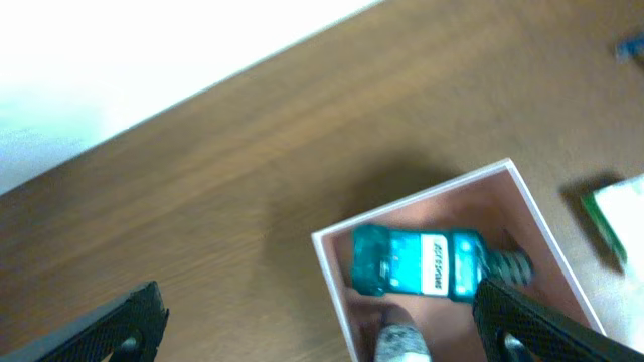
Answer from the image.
**Question:** how far r the fingers from the blue Listerine mouthwash bottle at pixel (x=428, y=262)
In mm, please. Format: JSON
**Answer:** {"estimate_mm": 269}

